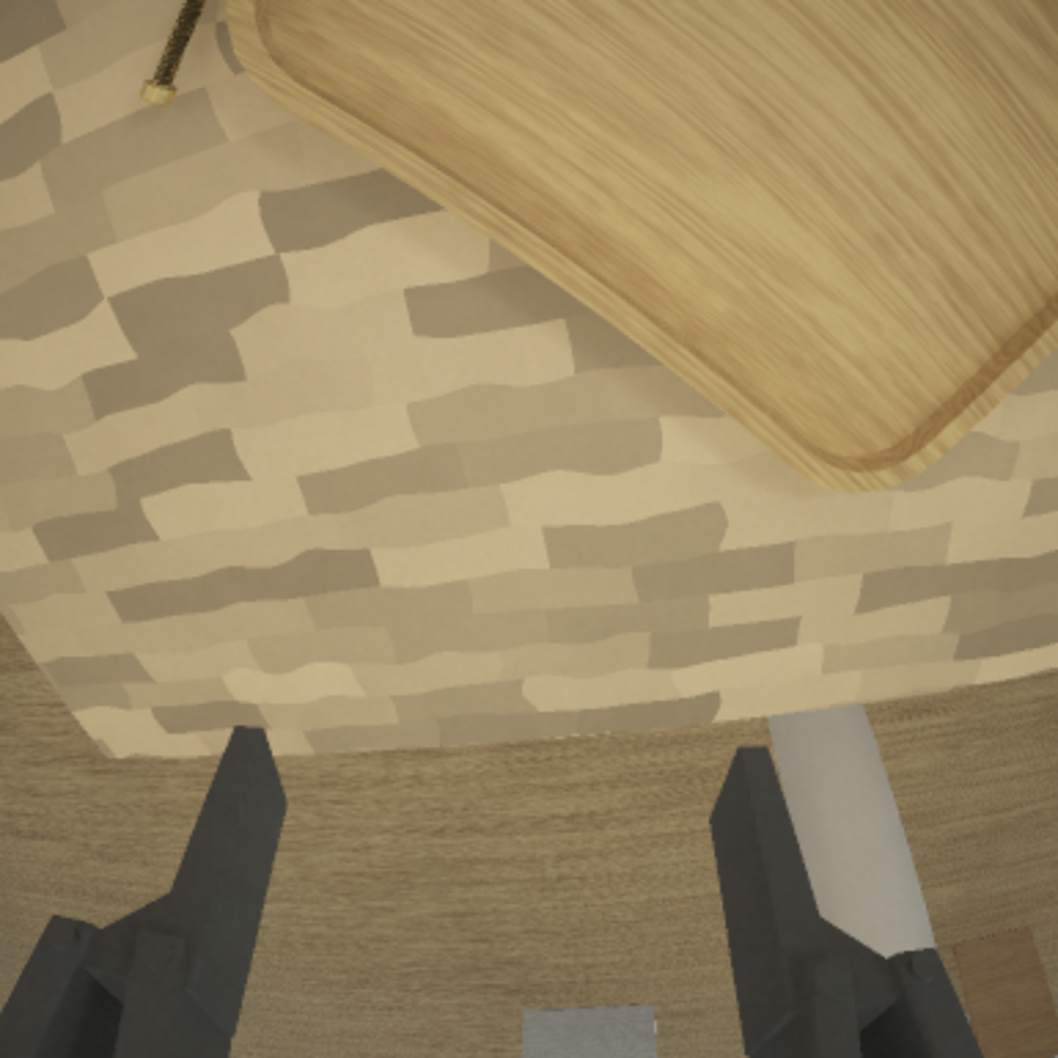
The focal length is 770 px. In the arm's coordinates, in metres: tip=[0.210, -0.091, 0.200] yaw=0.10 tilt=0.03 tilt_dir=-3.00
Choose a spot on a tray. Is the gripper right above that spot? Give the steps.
Tray: at (735, 97)
Spot straight below the gripper: (524, 431)
Error right in the picture ≈ 0.047 m
Error up in the picture ≈ 0.101 m
Picture right, in the arm's axes = (cos(yaw), sin(yaw)) = (cos(0.10), sin(0.10)) = (0.995, 0.100)
Picture up, in the arm's axes = (-sin(yaw), cos(yaw)) = (-0.100, 0.995)
Move = error right × picture right + error up × picture up = 0.047 × (0.995, 0.100) + 0.101 × (-0.100, 0.995) = (0.037, 0.105) m
Goal = tip + move = (0.210, -0.091) + (0.037, 0.105) = (0.247, 0.014) m
Distance to move = √(0.037² + 0.105²) = 0.111 m
Lined up (within 0.02 m)? 0.111 ≥ 0.02, so no
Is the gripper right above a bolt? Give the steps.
Bolt: at (179, 37)
Spot straight below the gripper: (524, 431)
Error right in the picture ≈ -0.090 m
Error up in the picture ≈ 0.118 m
Picture right, in the arm's axes = (cos(yaw), sin(yaw)) = (cos(0.10), sin(0.10)) = (0.995, 0.100)
Picture up, in the arm's axes = (-sin(yaw), cos(yaw)) = (-0.100, 0.995)
Move = error right × picture right + error up × picture up = -0.090 × (0.995, 0.100) + 0.118 × (-0.100, 0.995) = (-0.101, 0.108) m
Goal = tip + move = (0.210, -0.091) + (-0.101, 0.108) = (0.109, 0.017) m
Distance to move = √((-0.101)² + 0.108²) = 0.148 m
Lined up (within 0.02 m)? 0.148 ≥ 0.02, so no
